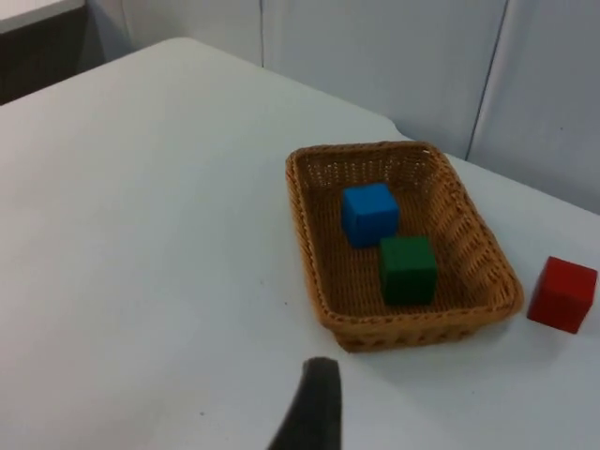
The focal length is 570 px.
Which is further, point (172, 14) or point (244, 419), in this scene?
point (172, 14)

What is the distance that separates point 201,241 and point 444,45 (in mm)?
411

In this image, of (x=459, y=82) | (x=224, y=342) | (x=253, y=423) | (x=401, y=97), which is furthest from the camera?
(x=401, y=97)

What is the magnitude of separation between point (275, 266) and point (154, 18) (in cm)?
72.2

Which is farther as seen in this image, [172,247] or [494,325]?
[172,247]

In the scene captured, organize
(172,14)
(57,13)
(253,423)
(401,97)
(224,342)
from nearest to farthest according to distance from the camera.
(253,423), (224,342), (401,97), (172,14), (57,13)

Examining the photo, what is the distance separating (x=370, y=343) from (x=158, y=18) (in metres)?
0.86

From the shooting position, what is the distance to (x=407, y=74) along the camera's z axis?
818 millimetres

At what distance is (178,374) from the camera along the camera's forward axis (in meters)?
0.53

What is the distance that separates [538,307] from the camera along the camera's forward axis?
571 millimetres

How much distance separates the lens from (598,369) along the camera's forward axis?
0.54m

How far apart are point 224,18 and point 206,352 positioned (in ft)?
2.20

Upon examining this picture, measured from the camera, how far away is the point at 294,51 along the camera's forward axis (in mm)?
932

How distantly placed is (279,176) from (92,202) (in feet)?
0.79

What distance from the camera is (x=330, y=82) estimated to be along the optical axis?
0.92m

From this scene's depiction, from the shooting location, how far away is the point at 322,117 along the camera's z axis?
0.88 m

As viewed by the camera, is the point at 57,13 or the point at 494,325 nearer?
the point at 494,325

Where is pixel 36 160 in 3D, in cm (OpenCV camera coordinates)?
(-35.7, -10.9, 78.3)

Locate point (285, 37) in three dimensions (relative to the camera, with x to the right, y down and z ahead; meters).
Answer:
(-0.022, -0.330, 0.931)

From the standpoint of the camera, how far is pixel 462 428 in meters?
0.49

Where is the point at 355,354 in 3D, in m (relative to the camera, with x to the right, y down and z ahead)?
(0.055, 0.110, 0.550)

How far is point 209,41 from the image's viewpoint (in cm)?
105.8

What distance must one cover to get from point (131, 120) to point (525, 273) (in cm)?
59.3
